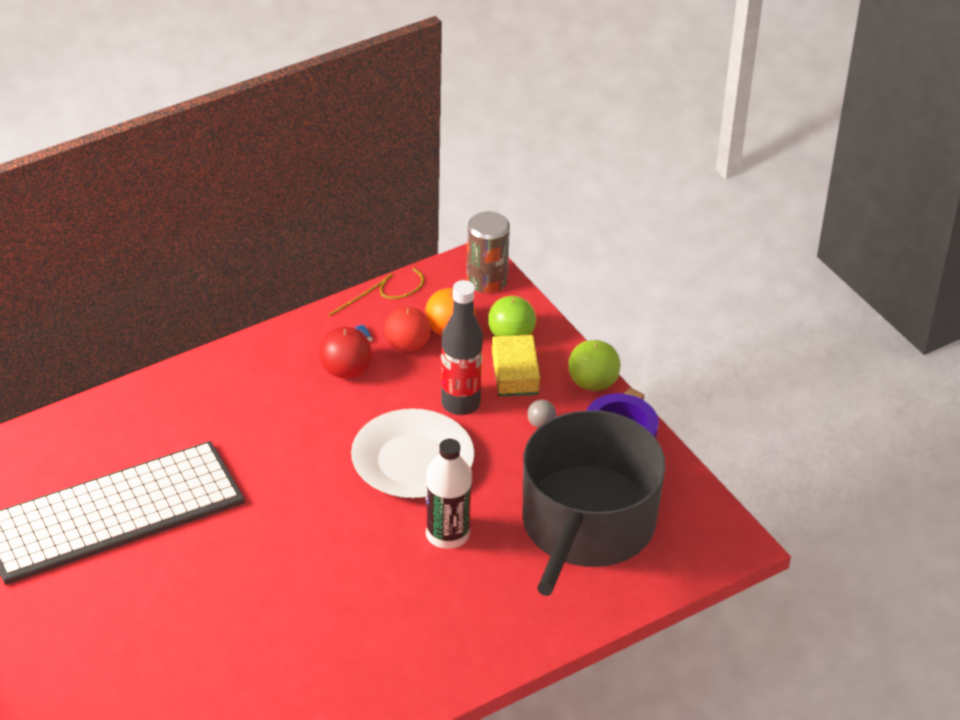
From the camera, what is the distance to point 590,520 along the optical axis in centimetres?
310.5

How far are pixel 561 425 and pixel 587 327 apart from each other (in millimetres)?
1380

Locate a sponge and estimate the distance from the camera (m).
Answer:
[515,366], 3.412 m

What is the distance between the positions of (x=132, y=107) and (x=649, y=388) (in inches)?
55.96

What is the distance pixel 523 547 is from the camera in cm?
320.0

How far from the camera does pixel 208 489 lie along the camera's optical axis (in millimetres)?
3242

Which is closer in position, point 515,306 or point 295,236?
point 515,306

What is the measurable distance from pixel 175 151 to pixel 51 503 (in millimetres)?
586

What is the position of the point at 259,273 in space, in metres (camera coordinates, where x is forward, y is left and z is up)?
(3.703, 0.361, 0.142)

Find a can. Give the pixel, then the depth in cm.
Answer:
(488, 251), 351.7 cm

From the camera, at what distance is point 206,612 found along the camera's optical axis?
10.171 ft

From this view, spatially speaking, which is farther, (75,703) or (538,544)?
(538,544)

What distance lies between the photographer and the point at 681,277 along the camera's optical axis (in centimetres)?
472.5

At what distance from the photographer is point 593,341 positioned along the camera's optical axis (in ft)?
11.181

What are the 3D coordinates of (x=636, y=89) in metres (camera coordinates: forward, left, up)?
(5.190, -0.360, 0.621)

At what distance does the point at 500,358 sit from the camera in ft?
11.231

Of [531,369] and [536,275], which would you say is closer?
[531,369]

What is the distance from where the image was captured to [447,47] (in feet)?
17.353

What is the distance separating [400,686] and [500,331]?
673 mm
